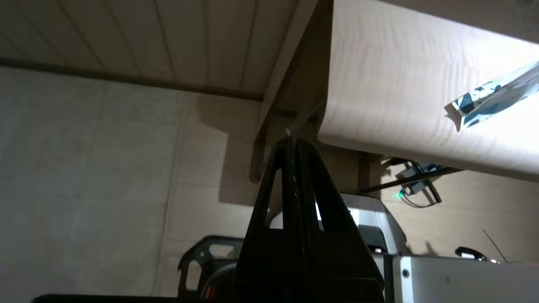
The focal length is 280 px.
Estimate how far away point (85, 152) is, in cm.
100.8
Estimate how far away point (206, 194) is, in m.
1.036
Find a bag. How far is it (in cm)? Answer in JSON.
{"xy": [492, 99], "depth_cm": 36.7}
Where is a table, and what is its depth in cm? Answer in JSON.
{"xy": [392, 88], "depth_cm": 34.5}
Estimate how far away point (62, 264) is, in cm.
91.5
